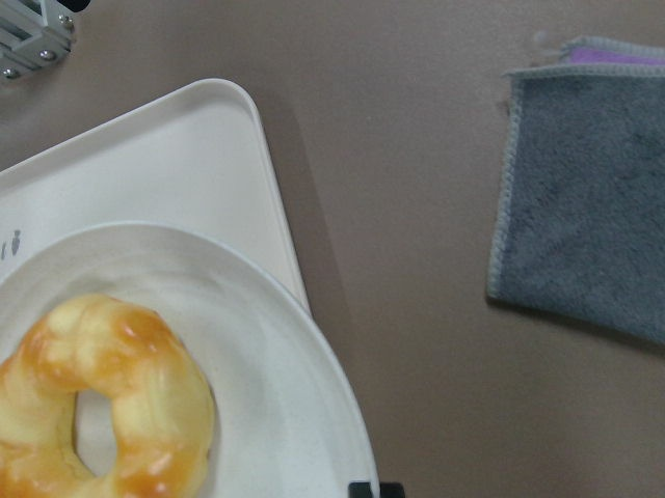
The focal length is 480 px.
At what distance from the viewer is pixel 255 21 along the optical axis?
0.293 meters

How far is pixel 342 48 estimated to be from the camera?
27.2 cm

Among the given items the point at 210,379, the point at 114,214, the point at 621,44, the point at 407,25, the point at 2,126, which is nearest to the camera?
the point at 210,379

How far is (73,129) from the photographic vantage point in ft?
1.069

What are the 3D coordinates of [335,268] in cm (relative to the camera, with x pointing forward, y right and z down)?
(25.7, 0.1, 1.1)

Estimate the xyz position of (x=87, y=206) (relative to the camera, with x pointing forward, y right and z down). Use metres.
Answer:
(0.310, -0.159, -0.026)

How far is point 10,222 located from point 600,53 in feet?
1.212

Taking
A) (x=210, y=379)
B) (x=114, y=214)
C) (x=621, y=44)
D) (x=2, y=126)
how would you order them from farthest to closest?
1. (x=2, y=126)
2. (x=114, y=214)
3. (x=621, y=44)
4. (x=210, y=379)

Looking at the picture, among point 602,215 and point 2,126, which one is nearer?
point 602,215

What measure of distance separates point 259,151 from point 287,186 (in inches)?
1.10

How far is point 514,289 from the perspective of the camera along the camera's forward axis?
220mm

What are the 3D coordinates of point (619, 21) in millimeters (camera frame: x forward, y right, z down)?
(228, 136, -108)

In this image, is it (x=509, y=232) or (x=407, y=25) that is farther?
(x=407, y=25)

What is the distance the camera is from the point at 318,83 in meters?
0.274

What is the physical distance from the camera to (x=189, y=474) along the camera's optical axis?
0.598 feet

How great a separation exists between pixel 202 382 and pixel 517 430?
0.470 ft

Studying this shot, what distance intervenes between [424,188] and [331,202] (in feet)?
0.165

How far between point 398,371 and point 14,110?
0.326 metres

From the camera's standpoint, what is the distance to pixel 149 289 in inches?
8.07

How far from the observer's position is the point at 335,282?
256 millimetres

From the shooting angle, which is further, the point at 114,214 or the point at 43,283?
the point at 114,214

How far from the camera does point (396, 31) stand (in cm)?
26.4

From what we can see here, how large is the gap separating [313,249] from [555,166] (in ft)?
0.413
